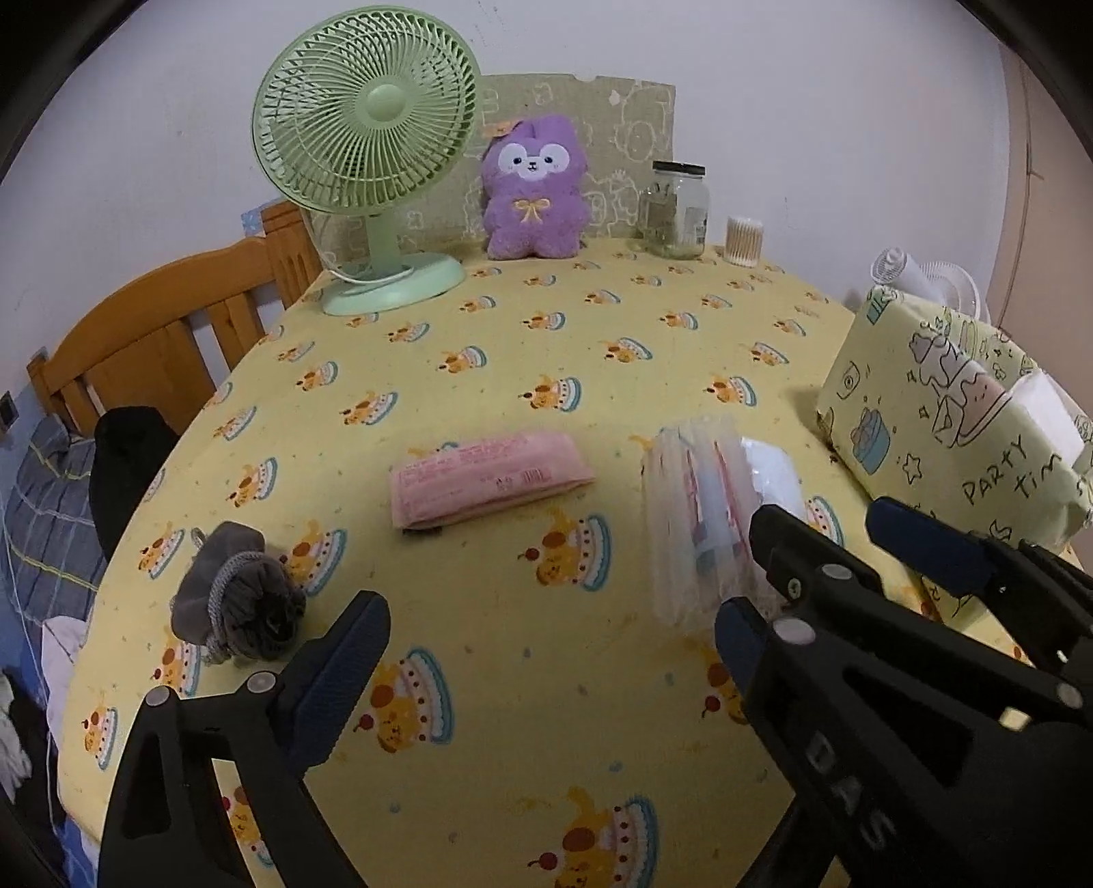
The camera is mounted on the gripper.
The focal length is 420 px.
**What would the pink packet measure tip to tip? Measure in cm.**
9.2 cm.

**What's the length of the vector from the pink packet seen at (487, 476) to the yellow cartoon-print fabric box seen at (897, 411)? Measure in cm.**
20.0 cm.

